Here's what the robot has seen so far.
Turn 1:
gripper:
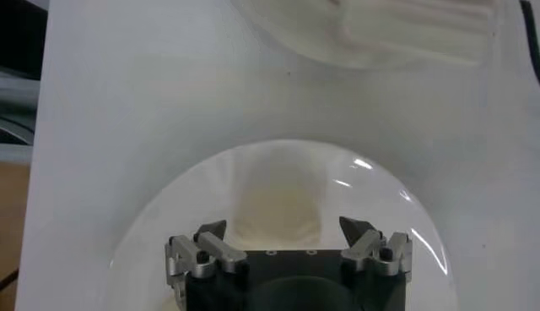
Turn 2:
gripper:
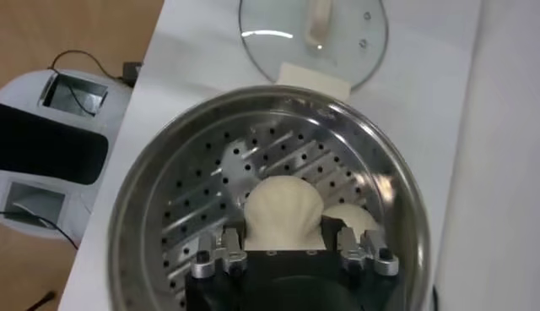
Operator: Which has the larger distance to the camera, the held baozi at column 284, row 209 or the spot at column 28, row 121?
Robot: the spot at column 28, row 121
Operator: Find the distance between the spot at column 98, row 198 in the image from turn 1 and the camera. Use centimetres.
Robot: 24.1 cm
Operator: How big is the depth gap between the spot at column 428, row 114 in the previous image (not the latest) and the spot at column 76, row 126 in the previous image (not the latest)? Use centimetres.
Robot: 4.9 cm
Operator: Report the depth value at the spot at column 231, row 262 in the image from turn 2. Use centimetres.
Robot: 14.8 cm
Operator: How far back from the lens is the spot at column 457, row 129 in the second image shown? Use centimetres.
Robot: 52.9 cm
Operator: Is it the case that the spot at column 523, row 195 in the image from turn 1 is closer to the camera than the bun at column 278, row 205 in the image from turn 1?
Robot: no
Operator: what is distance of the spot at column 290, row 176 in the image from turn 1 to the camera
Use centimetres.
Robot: 25.2 cm
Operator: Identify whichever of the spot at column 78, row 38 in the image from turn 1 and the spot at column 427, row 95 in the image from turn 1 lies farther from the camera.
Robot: the spot at column 427, row 95 in the image from turn 1
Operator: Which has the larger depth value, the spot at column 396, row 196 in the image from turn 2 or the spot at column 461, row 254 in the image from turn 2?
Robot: the spot at column 461, row 254 in the image from turn 2
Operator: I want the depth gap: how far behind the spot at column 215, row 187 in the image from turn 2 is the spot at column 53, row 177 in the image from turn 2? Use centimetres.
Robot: 52.8 cm
